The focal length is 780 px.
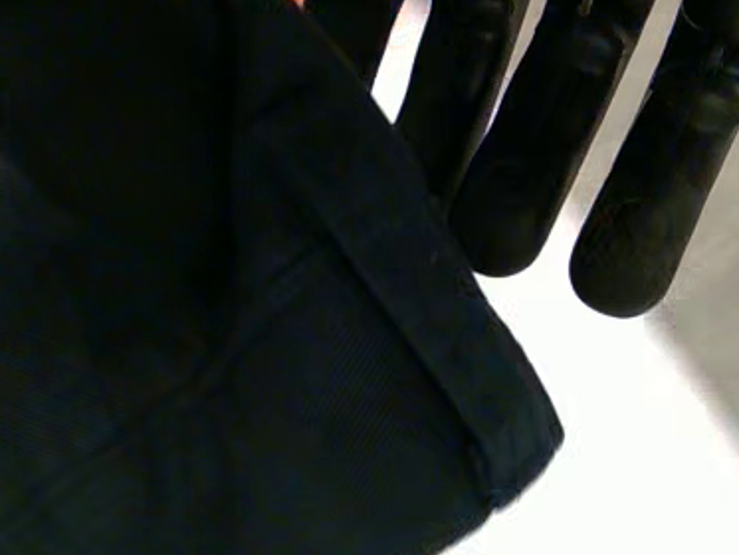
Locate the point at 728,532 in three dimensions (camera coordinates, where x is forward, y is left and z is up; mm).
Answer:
(442, -207, -147)

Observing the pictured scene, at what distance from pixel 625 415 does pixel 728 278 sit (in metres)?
0.189

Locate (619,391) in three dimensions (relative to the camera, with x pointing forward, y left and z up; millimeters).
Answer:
(480, -155, -71)

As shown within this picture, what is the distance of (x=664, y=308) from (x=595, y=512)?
0.298 m

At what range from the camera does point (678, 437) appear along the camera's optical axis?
49.1 centimetres

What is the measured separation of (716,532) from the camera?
1.411 feet

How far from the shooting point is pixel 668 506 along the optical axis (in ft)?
1.362

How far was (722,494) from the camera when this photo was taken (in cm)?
47.4

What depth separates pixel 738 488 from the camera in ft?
1.626

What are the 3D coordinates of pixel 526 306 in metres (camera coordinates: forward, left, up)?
(0.477, -0.096, -0.018)

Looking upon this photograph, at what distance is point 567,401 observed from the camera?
424mm

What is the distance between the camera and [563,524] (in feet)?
1.117

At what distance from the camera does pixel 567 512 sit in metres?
0.348

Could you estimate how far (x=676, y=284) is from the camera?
2.007 ft
